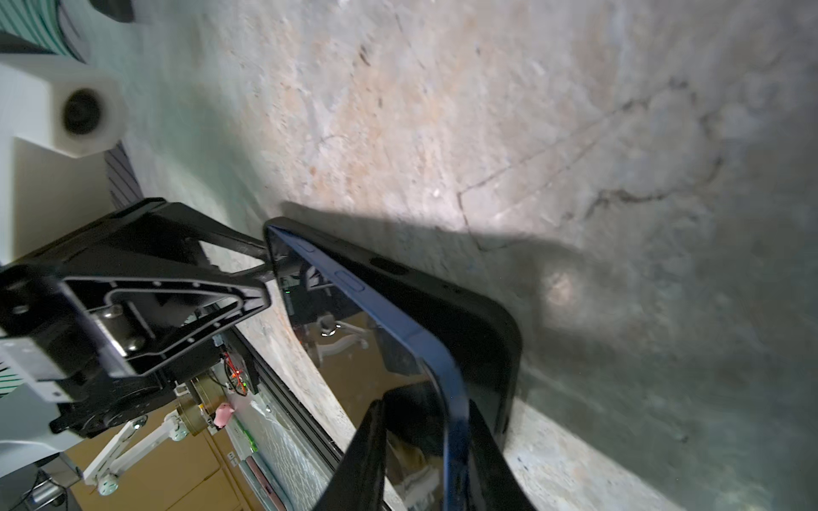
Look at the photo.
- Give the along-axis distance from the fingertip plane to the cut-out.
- ~0.04 m
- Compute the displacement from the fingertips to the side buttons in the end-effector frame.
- left: 0.02 m, up: 0.03 m, forward: 0.02 m
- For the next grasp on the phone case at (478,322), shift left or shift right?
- right
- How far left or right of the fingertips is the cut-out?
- left: 0.01 m
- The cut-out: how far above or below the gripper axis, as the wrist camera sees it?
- up: 0.03 m
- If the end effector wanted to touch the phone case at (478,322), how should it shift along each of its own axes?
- right: 0.02 m, up: 0.03 m, forward: 0.01 m
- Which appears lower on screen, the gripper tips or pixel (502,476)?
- pixel (502,476)
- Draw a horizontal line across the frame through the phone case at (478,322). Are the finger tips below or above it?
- below
